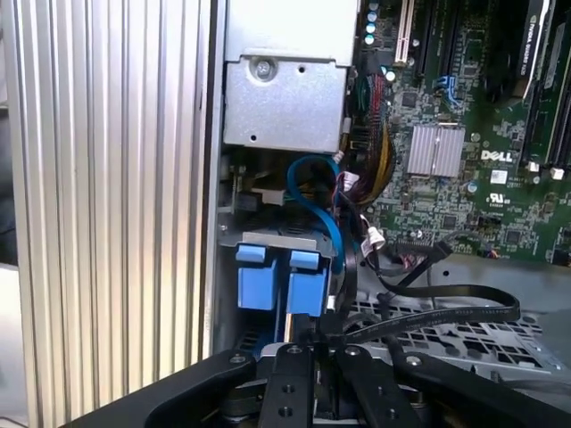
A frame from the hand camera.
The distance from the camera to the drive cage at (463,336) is 300 millimetres.
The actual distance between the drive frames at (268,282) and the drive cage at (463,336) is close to 195 millimetres.
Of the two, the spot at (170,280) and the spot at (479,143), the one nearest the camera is the spot at (479,143).
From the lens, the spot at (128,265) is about 396 millimetres away.
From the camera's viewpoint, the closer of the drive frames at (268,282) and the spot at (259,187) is the drive frames at (268,282).
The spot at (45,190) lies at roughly 392 millimetres from the camera.
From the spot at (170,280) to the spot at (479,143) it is 339 millimetres.
